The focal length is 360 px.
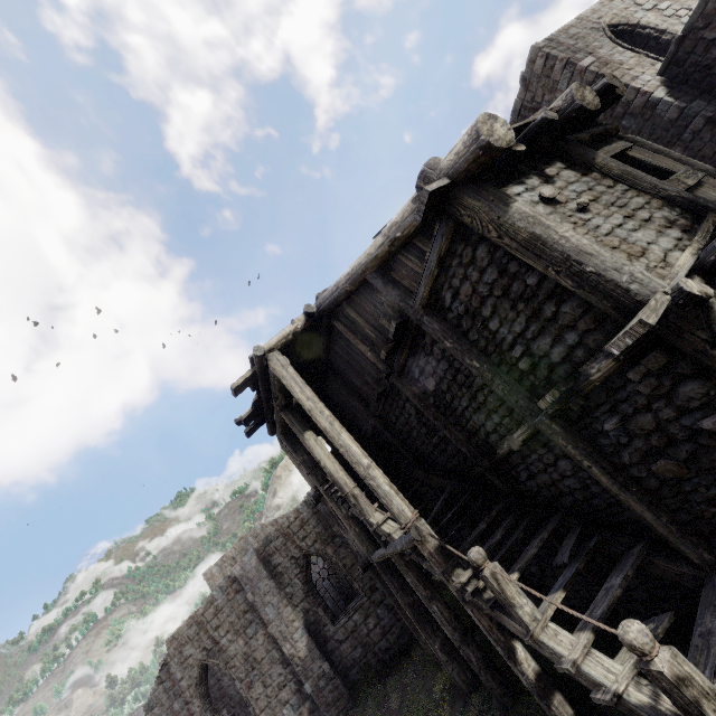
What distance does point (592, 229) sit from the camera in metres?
4.62

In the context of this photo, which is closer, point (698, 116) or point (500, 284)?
point (500, 284)

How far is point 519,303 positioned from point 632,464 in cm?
271

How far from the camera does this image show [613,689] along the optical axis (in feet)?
13.5

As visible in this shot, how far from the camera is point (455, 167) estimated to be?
4742 millimetres

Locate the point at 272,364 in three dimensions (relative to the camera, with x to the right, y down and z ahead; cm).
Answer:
(-215, 15, 898)

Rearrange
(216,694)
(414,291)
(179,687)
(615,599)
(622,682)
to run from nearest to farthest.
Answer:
(622,682)
(615,599)
(414,291)
(179,687)
(216,694)

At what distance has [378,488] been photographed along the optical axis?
7336 millimetres

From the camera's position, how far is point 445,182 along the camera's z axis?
4.81 metres

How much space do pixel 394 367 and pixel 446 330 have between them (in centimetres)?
228

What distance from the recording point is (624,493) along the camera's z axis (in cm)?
514

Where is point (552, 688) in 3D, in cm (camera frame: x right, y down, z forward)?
(317, 539, 584)

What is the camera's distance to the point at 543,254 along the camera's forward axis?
14.3ft

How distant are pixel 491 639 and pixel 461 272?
6343mm

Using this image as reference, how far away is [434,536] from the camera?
21.4 ft

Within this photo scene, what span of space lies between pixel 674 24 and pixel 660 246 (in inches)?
702

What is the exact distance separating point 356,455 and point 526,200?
5594mm

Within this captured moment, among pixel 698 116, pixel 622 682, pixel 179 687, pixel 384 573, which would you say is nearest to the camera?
pixel 622 682

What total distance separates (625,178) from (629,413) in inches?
144

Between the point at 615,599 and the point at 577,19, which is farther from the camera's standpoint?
the point at 577,19

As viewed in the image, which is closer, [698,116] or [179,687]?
[698,116]

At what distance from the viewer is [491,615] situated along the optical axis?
589 centimetres

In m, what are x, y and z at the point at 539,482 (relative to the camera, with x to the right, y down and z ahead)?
(3.41, 2.34, 6.71)
